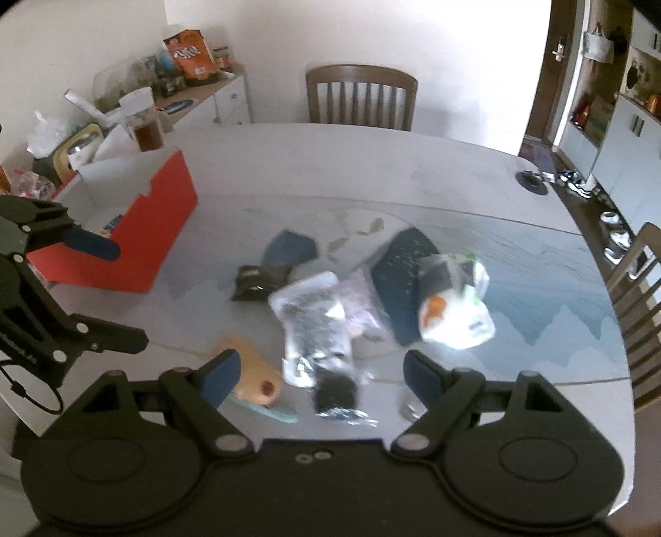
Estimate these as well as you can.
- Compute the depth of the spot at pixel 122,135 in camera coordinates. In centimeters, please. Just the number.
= 48.9
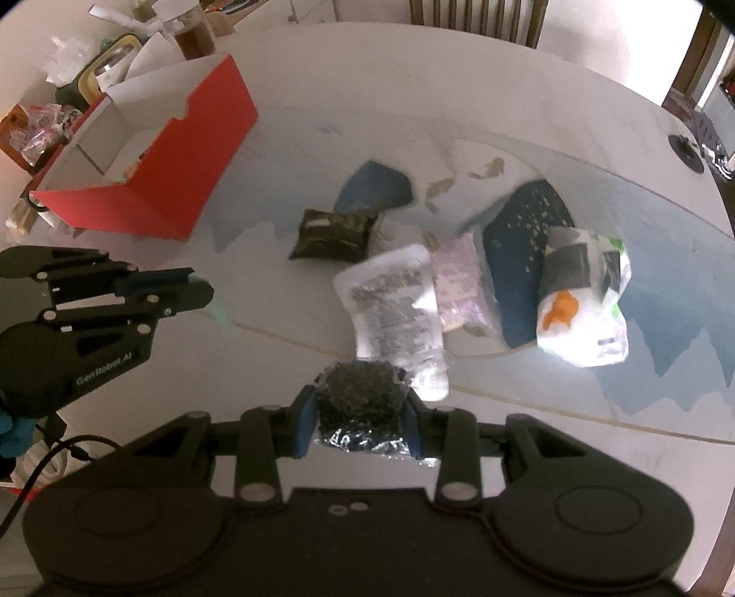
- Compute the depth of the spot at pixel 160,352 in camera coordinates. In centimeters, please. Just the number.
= 28.1
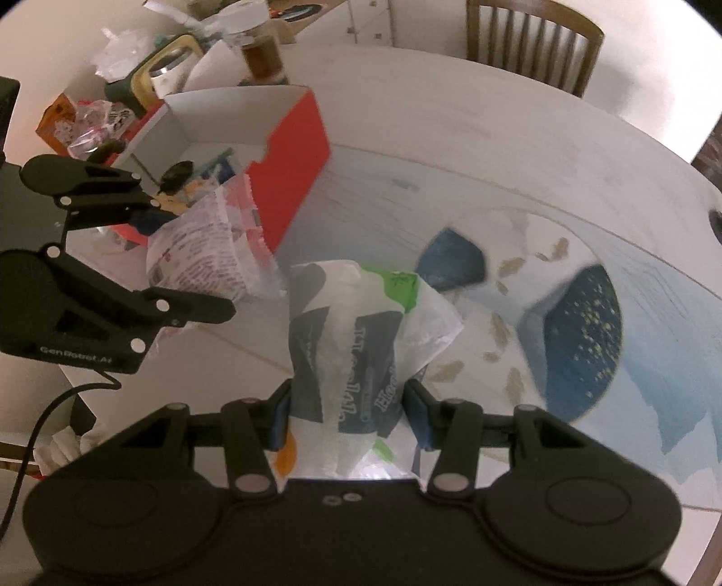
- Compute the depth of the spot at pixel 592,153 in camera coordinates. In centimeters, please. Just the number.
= 36.2
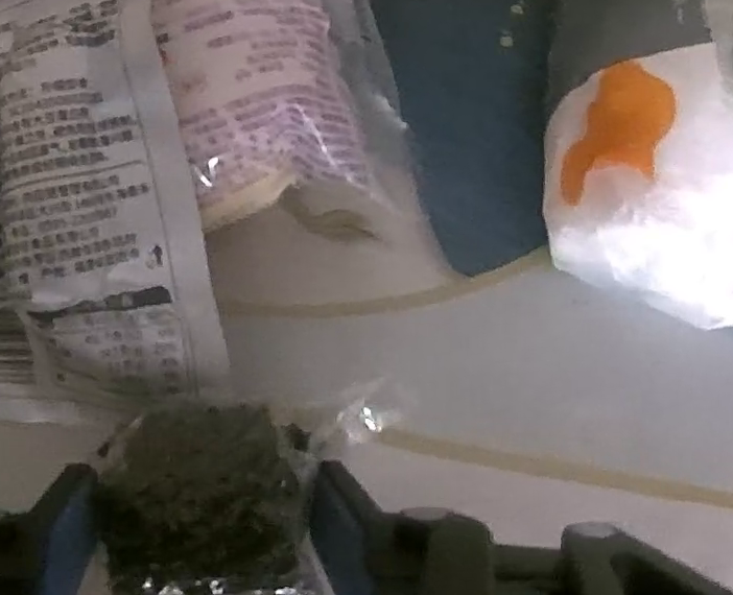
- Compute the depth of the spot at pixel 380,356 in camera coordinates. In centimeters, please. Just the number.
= 17.8
